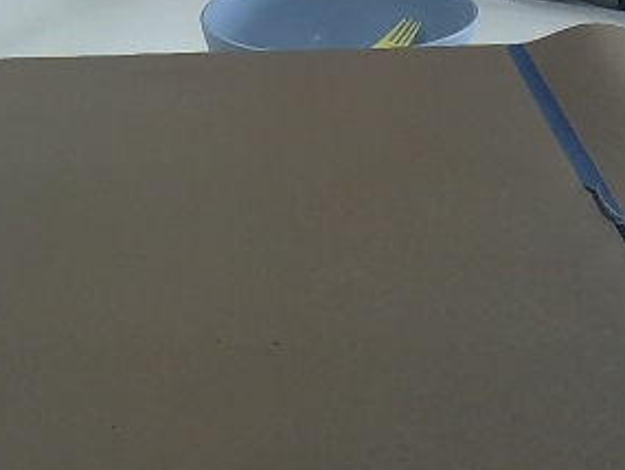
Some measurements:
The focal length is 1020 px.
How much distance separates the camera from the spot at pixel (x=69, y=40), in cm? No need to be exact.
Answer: ~99cm
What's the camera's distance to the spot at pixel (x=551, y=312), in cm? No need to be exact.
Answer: ~40cm
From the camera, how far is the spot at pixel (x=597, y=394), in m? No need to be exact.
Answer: ~0.35m
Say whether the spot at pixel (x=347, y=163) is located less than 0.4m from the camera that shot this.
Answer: no
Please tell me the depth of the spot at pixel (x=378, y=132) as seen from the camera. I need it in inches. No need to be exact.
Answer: ~21in
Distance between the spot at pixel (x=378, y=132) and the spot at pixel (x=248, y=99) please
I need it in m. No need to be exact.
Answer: ~0.08m
